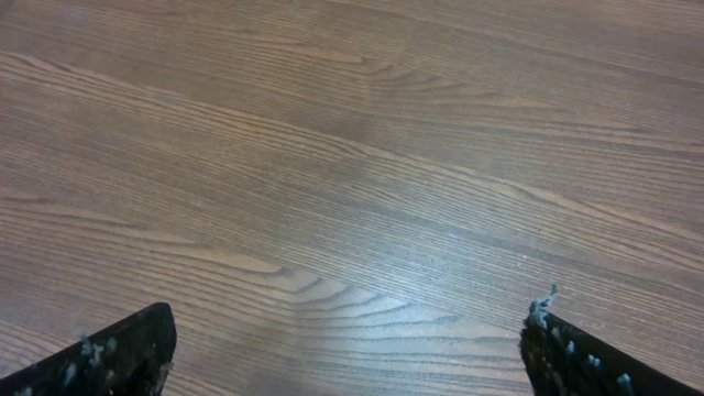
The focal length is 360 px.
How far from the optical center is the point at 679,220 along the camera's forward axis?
402 mm

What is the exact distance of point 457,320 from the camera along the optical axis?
35.5 centimetres

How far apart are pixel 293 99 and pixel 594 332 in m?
0.414

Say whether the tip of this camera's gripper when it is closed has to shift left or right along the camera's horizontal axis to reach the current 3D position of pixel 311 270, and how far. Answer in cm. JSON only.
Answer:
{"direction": "left", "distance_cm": 4.1}

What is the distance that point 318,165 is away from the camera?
407mm

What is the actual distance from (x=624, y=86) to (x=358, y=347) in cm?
47.3

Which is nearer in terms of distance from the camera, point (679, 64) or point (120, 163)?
point (120, 163)

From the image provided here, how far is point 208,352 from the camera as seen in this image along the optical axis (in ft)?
1.098

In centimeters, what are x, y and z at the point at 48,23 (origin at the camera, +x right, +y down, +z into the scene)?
(-39.6, -22.8, 46.2)

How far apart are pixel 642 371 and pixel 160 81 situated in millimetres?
504

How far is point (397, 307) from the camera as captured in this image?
35.7cm

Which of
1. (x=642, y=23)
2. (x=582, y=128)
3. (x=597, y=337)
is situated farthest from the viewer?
(x=642, y=23)

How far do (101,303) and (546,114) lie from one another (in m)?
0.538

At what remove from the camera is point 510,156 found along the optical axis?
16.60 inches

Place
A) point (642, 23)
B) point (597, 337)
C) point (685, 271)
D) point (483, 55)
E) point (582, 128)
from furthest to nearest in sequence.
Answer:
point (642, 23) > point (483, 55) > point (582, 128) > point (685, 271) > point (597, 337)

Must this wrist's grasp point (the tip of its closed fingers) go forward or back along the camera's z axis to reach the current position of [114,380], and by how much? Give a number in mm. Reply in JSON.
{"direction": "back", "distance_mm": 21}

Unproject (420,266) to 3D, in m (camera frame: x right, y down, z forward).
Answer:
(0.070, 0.071, 0.372)

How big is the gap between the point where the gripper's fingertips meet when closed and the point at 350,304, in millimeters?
270

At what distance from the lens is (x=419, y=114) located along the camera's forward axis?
0.436m

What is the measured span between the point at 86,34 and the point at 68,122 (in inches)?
5.26

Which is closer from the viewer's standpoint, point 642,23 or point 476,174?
point 476,174

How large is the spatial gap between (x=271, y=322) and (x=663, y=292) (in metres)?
0.409

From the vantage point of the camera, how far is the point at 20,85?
1.399 ft

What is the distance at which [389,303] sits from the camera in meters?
0.358

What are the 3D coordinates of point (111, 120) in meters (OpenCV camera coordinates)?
(-0.283, -0.092, 0.415)

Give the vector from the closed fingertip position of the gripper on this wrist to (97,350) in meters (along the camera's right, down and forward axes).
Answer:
(-0.048, -0.005, -0.027)

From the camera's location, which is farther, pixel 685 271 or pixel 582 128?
pixel 582 128
